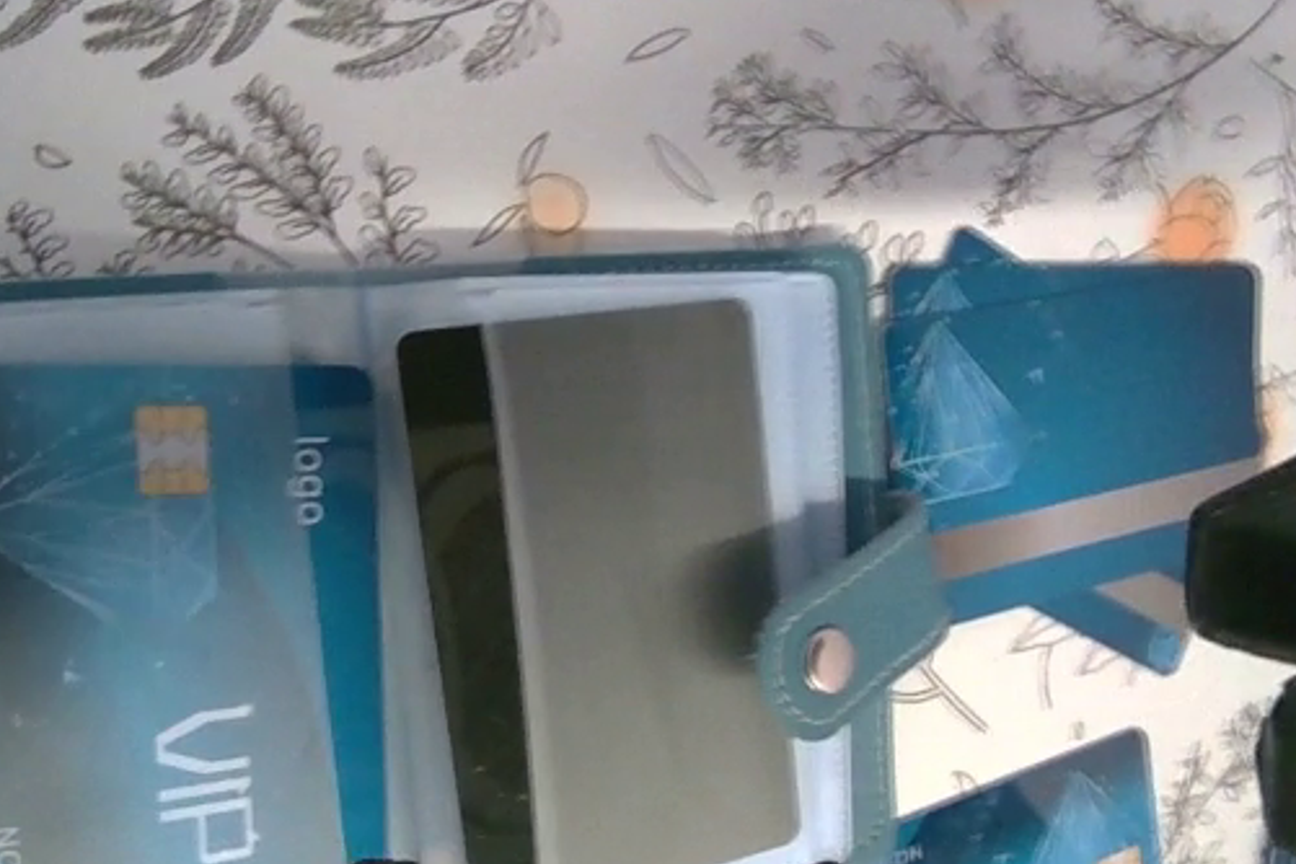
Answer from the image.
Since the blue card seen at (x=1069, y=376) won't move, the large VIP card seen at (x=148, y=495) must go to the right in the image to meet it.
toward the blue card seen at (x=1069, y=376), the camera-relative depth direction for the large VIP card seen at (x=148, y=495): farther
